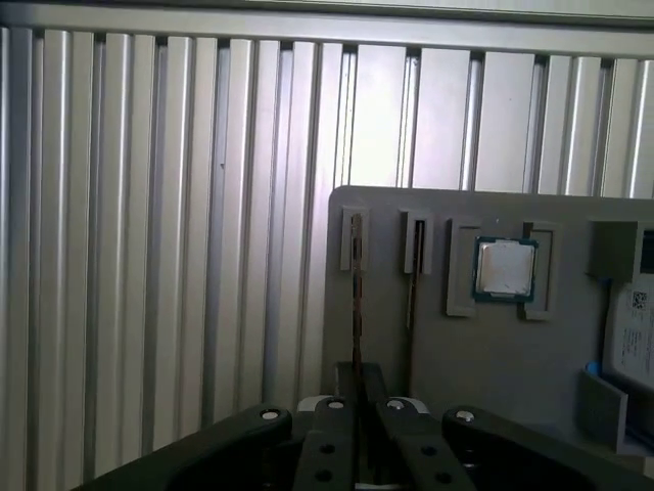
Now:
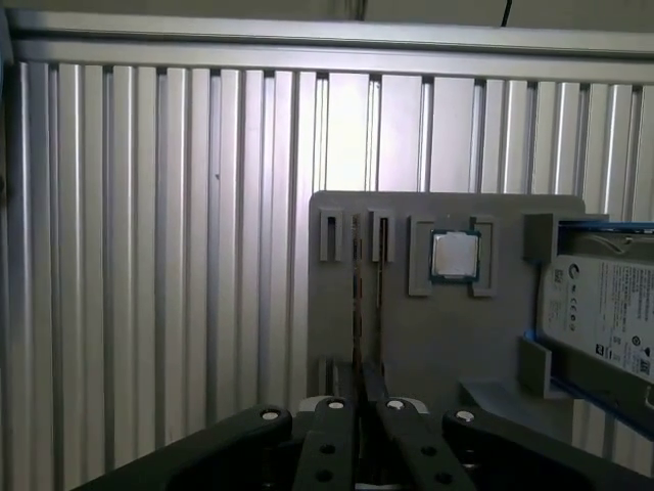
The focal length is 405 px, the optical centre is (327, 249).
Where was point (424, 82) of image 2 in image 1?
[473, 58]
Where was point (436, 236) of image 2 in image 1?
[483, 245]
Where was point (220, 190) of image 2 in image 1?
[224, 181]
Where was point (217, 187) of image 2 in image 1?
[221, 177]
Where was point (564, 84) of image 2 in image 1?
[647, 62]
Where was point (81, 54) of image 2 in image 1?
[70, 19]
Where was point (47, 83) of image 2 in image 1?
[31, 52]
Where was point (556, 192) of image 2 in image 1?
[631, 196]
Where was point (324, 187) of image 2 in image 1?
[347, 181]
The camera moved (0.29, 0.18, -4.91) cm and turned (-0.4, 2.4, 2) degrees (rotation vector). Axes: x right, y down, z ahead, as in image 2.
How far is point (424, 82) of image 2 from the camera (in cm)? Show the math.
Match in image 1: (473, 58)
Lens distortion: small
Without the rotation = (473, 58) rotated by (0.4, -2.4, -2) degrees = (448, 53)
Disparity in y = 53 − 82 = -29 px
Pixels from centre = 53 − 249 = -196 px
Depth = (focal length × move down − pixels from centre × move ahead) / disparity = (405 × 0.18 − (-196) × (-4.91)) / (-29) = (72.9 − 962.36) / (-29) = -889.46 / (-29) = 30.7 cm
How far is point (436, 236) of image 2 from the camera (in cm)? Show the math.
Match in image 1: (483, 245)
Lens distortion: small
Without the rotation = (483, 245) rotated by (0.4, -2.4, -2) degrees = (464, 237)
Disparity in x = 464 − 436 = 28 px
Pixels from centre = 464 − 327 = 137 px
Depth = (focal length × move right − pixels from centre × move ahead) / disparity = (405 × 0.29 − 137 × (-4.91)) / 28 = (117.45 − (-672.67)) / 28 = 790.12 / 28 = 28.2 cm
